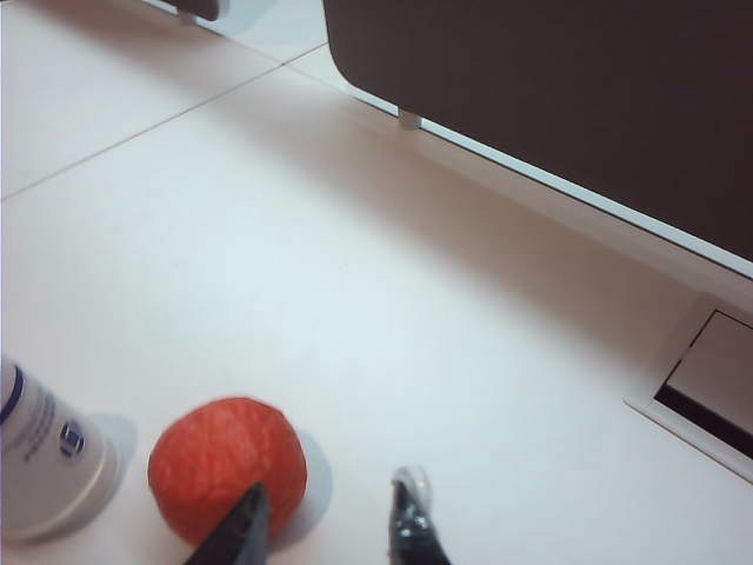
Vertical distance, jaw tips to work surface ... 20.1 centimeters
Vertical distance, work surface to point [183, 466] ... 6.7 centimeters
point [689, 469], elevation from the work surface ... 0.0 centimeters
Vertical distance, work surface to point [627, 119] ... 9.2 centimeters
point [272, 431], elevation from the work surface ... 6.4 centimeters
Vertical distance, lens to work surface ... 29.7 centimeters
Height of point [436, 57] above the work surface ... 8.9 centimeters
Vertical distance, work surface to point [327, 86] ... 0.0 centimeters
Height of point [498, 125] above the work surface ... 5.0 centimeters
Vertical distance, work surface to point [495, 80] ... 8.7 centimeters
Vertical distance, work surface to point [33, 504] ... 3.8 centimeters
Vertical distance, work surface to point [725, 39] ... 15.8 centimeters
